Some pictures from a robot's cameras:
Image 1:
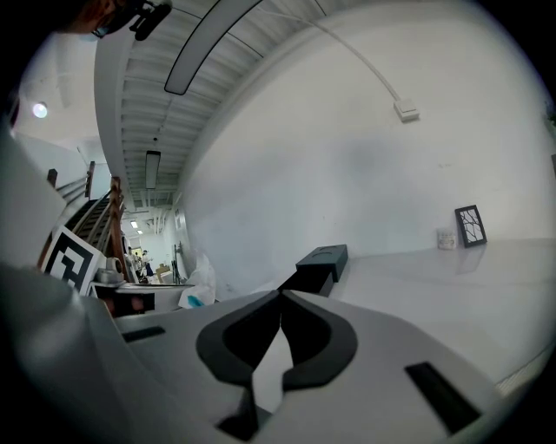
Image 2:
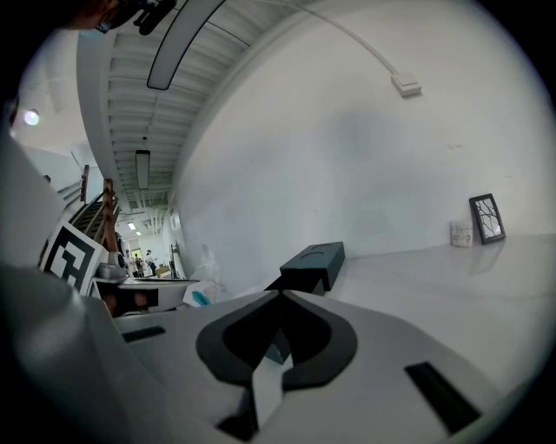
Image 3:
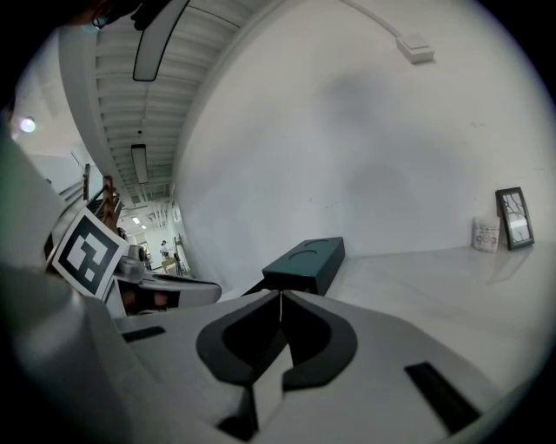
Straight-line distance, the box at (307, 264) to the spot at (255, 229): four hundred forty-one millimetres.
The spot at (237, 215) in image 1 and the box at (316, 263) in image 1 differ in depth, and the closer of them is the box at (316, 263) in image 1.
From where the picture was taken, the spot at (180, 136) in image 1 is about one thousand three hundred ninety-eight millimetres away.
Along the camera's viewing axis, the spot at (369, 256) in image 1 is five hundred two millimetres out.
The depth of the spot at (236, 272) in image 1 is one thousand one hundred sixty millimetres.
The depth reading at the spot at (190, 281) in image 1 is one hundred fifty-eight millimetres.
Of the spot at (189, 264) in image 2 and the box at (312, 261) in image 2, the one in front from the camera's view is the box at (312, 261) in image 2.
